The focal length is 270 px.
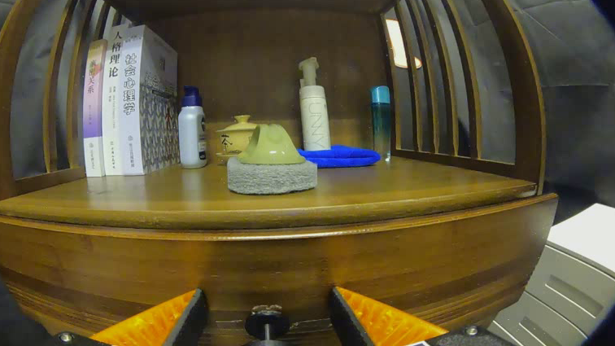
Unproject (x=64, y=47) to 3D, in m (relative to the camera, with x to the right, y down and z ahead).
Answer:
(-0.304, -0.199, 0.196)

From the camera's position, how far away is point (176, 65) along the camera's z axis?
427mm

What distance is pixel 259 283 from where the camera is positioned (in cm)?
14.0

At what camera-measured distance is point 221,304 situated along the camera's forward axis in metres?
0.14

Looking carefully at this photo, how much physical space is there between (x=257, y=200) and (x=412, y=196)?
10.8 cm

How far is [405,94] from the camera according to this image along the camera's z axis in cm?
46.3

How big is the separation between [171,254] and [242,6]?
536 millimetres

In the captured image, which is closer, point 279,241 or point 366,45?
point 279,241

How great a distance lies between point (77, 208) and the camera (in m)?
0.14

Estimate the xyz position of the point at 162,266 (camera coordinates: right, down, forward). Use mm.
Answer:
(-83, 63, 130)

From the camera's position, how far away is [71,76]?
0.23m

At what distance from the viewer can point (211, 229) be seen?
145 millimetres

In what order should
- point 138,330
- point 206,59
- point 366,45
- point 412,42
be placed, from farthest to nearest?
point 366,45 > point 206,59 > point 412,42 > point 138,330

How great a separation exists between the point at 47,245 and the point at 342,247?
20.7 cm

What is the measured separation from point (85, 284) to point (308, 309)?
158 millimetres

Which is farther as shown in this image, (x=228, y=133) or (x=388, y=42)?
(x=388, y=42)

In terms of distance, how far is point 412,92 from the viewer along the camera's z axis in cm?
42.1
